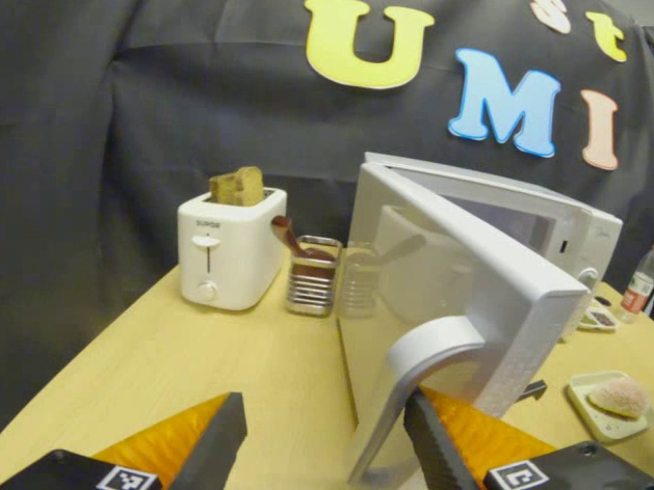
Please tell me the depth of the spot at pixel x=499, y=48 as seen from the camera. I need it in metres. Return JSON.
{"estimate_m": 0.724}

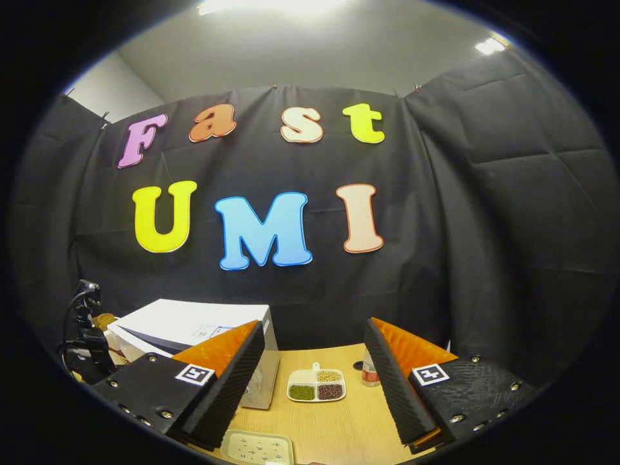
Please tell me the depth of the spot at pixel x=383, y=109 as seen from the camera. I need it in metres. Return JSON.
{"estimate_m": 0.755}

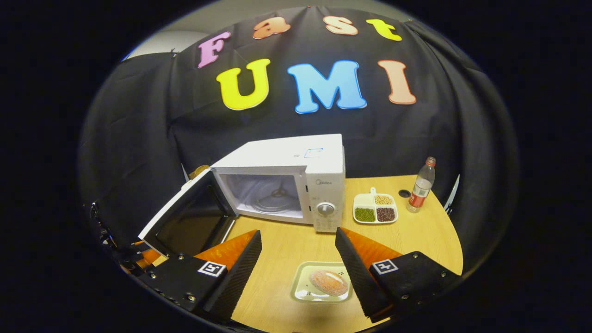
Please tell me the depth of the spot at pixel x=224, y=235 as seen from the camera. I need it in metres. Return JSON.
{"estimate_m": 0.409}

